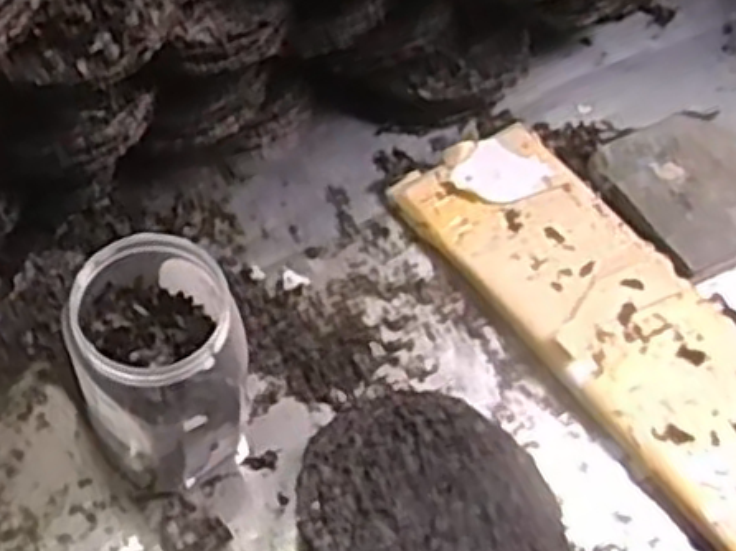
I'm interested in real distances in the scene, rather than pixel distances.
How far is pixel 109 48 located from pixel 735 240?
0.582 m

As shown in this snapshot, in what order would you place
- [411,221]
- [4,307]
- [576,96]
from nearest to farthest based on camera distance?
[4,307] → [411,221] → [576,96]

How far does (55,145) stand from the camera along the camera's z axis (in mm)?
838

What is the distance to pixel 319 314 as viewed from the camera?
0.935m

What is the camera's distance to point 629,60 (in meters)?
1.135

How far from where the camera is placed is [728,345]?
37.09 inches

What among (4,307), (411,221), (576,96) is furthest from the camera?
(576,96)

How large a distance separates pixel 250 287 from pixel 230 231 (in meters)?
0.069

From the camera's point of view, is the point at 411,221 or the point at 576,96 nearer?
the point at 411,221

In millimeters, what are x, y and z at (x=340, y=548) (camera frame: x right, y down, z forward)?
(-22, 208, 796)

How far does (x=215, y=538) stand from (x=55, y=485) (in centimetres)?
13.6

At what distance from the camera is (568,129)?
107.9cm

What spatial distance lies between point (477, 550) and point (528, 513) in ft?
0.167

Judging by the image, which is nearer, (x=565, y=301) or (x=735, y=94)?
(x=565, y=301)

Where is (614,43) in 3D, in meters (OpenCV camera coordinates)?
(0.255, -0.244, 1.143)

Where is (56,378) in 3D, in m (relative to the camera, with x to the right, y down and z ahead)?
(-0.264, 0.088, 0.856)

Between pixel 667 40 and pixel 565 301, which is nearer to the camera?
pixel 565 301

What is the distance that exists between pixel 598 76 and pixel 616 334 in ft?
1.058

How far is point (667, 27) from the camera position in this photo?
1.152 meters

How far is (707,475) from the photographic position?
871mm

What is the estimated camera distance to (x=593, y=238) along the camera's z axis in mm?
985

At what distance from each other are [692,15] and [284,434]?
64.5 centimetres

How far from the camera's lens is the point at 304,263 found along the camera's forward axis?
3.176ft
